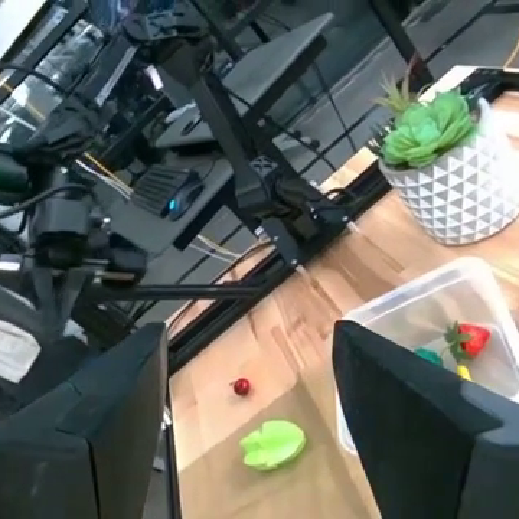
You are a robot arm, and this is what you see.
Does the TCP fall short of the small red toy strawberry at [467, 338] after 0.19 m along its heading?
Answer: Yes.
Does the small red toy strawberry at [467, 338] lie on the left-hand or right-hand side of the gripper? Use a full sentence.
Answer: Measured against the claw, the small red toy strawberry at [467, 338] lies right.
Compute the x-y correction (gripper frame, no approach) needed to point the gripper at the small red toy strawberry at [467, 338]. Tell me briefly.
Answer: Move 0.231 m to the right and 0.168 m down.
